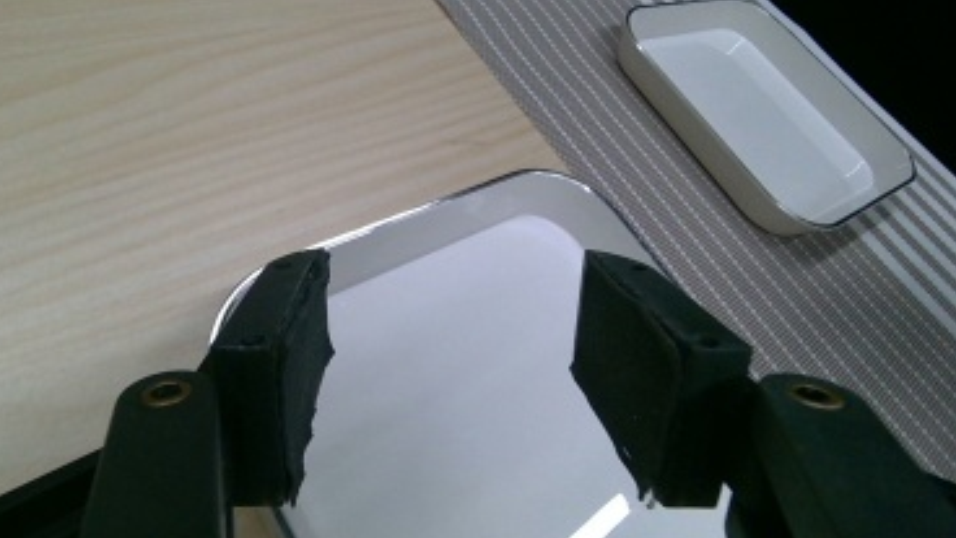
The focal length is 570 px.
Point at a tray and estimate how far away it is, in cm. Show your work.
Position in the image: (796, 149)
Endpoints: (650, 5), (858, 213)
Size in pixels = √((858 − 650)² + (213 − 5)²) = 294 px
Actual size ≈ 16.3 cm
Depth = focal length × actual size ÷ size in pixels = 570 × 16.3 ÷ 294 = 31.6 cm
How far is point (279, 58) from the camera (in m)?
0.228
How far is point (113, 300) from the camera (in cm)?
15.9
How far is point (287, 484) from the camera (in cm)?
7.6
